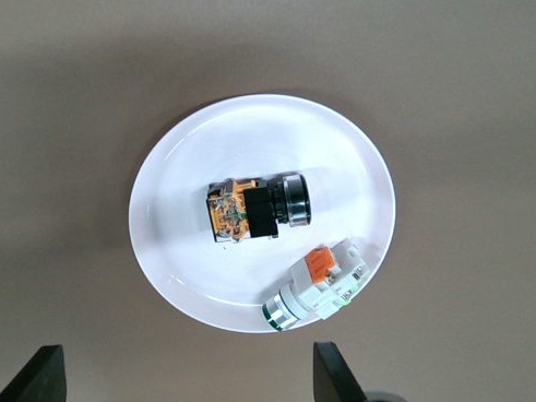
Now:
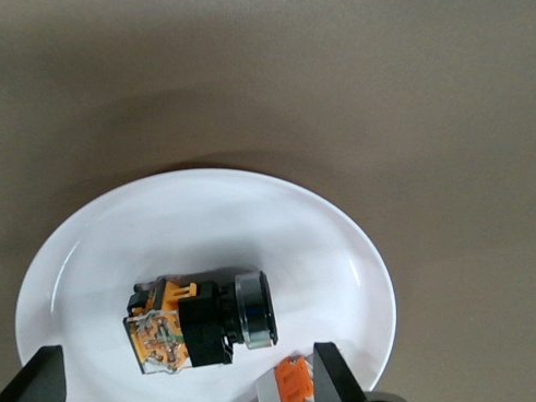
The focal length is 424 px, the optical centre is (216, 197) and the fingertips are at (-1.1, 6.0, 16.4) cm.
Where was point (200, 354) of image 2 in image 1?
[257, 226]
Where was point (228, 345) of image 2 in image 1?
[277, 223]
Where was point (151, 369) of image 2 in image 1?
[220, 239]
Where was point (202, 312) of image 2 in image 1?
[261, 196]
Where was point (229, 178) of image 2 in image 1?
[283, 104]
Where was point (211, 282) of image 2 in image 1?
[265, 181]
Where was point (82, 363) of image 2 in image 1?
[165, 245]
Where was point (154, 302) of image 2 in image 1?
[226, 191]
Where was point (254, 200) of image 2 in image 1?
[300, 122]
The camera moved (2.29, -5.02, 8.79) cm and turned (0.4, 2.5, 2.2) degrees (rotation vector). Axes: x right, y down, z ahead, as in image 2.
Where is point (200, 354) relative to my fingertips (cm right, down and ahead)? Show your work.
In image 1: (257, 226)
Lens distortion: small
With the camera's turn undone = (257, 226) rotated by (-0.4, -2.5, -2.2) degrees = (240, 228)
Disparity in y = 228 - 354 = -126 px
Pixels from centre = 228 - 197 = 31 px
Depth = (focal length * move down - pixels from centre * move ahead) / disparity = (424 * (-5.02) - 31 * 8.79) / (-126) = (-2128.48 - 272.49) / (-126) = -2400.97 / (-126) = 19.1 cm
Right of the camera = (x - centre x) * depth / focal length = (200 - 216) * 19.1 / 424 = -0.7 cm
Down from the camera = (y - centre y) * depth / focal length = (354 - 197) * 19.1 / 424 = 7.1 cm
From the fingertips = (right, down, depth) - fingertips = (-0.7, 7.1, 19.1) - (-1.1, 6.0, 16.4) = (0.4, 1.1, 2.7) cm
Would the fingertips close on that exact spot? no
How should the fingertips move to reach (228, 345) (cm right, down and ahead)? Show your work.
In image 1: (277, 223)
Lens distortion: small
With the camera's turn undone = (277, 223) rotated by (-0.4, -2.5, -2.2) degrees = (259, 224)
Disparity in y = 224 - 345 = -121 px
Pixels from centre = 224 - 197 = 27 px
Depth = (focal length * move down - pixels from centre * move ahead) / disparity = (424 * (-5.02) - 27 * 8.79) / (-121) = (-2128.48 - 237.33) / (-121) = -2365.81 / (-121) = 19.6 cm
Right of the camera = (x - centre x) * depth / focal length = (228 - 216) * 19.6 / 424 = 0.6 cm
Down from the camera = (y - centre y) * depth / focal length = (345 - 197) * 19.6 / 424 = 6.8 cm
From the fingertips = (right, down, depth) - fingertips = (0.6, 6.8, 19.6) - (-1.1, 6.0, 16.4) = (1.7, 0.8, 3.2) cm
Would the fingertips close on that exact spot? no
